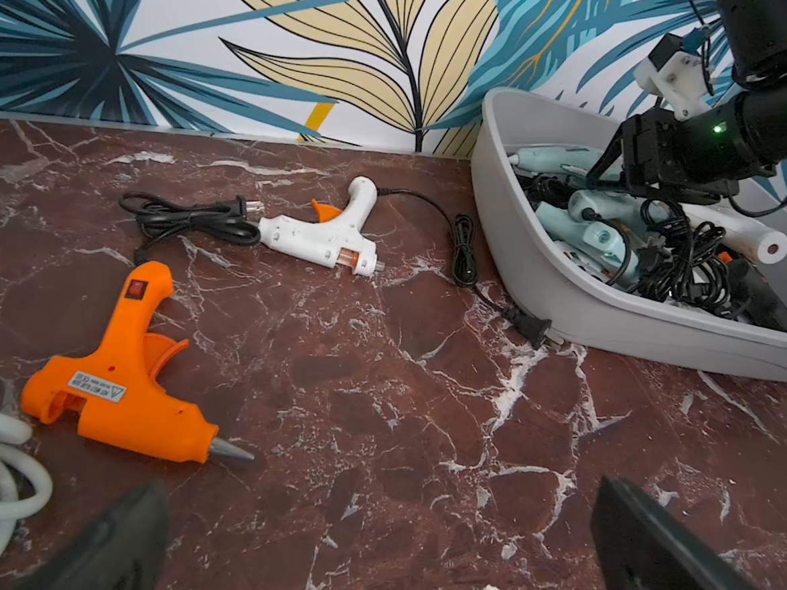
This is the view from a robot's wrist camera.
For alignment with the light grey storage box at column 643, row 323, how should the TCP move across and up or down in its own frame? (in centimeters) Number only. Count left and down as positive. [-22.3, 14.2]
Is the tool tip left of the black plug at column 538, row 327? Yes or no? yes
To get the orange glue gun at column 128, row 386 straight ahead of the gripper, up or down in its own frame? down
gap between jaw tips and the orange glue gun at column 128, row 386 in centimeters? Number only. 21.9
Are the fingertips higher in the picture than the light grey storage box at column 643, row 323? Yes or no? no
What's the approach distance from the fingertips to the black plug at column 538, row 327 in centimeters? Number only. 26.9
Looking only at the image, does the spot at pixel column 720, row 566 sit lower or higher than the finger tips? lower
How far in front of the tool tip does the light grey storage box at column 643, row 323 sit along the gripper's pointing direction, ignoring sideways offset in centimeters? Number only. 25.0
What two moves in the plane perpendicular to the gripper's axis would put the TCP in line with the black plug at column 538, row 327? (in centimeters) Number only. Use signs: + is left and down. [-14.3, 16.0]
